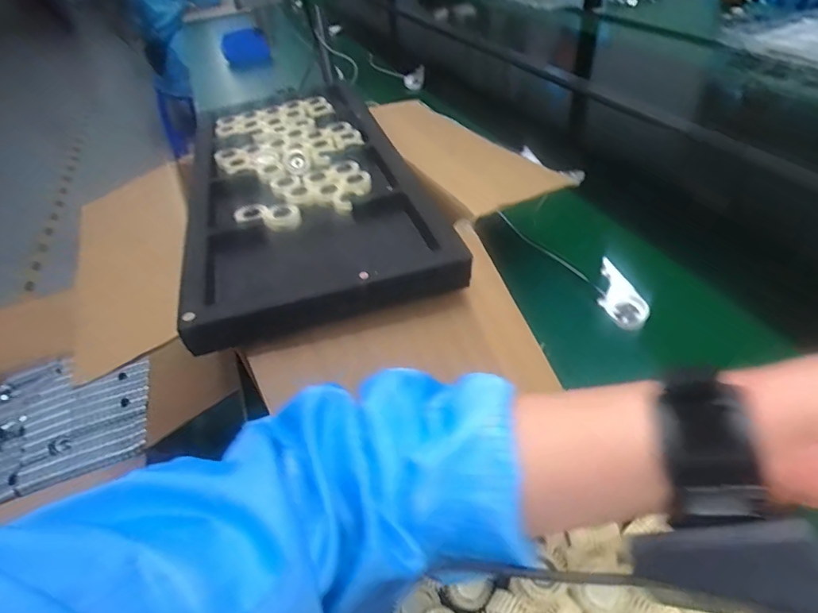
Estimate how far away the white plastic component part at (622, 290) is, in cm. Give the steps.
Edges: (601, 267), (647, 319)
Actual span ≈ 8.2 cm
Apparent span = √((647 - 601)² + (319 - 267)²) = 69 px
Focal length ≈ 480 px
Distance = focal length · actual span / apparent span = 480 · 8.2 / 69 = 57.0 cm
